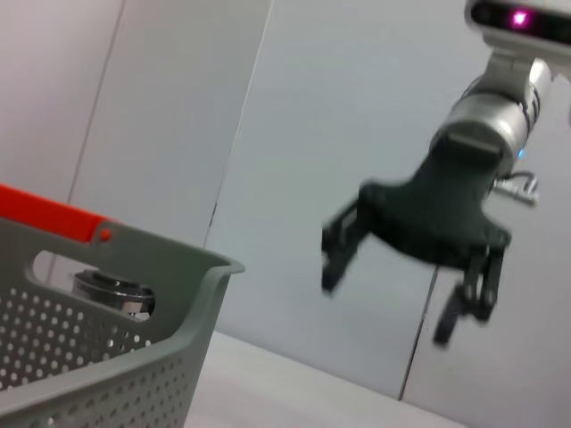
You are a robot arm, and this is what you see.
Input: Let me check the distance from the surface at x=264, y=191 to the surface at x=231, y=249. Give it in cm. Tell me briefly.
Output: The straight-line distance between the surface at x=264, y=191 and the surface at x=231, y=249 is 11.5 centimetres.
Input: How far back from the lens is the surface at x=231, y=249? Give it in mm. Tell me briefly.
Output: Looking through the camera, the surface at x=231, y=249 is about 927 millimetres away.
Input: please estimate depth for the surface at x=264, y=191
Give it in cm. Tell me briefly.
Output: The distance from the camera to the surface at x=264, y=191 is 91.5 centimetres.
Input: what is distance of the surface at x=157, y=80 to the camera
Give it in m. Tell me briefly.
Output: Relative to the camera, the surface at x=157, y=80 sits at a depth of 0.845 metres.
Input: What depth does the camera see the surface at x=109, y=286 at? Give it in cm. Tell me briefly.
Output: Seen from the camera, the surface at x=109, y=286 lies at a depth of 53.4 centimetres.
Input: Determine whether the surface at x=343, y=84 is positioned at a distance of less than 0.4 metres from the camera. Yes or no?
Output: no
